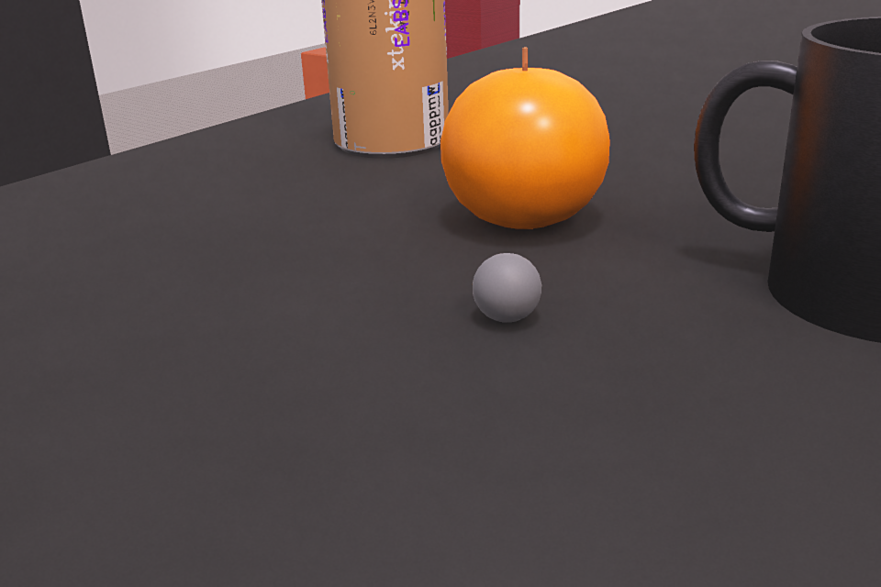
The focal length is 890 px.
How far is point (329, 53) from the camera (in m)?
0.531
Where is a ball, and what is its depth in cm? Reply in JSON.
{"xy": [507, 287], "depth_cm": 32.7}
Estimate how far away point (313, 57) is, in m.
3.153
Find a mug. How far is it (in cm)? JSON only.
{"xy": [816, 176], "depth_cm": 31.6}
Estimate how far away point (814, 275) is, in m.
0.327
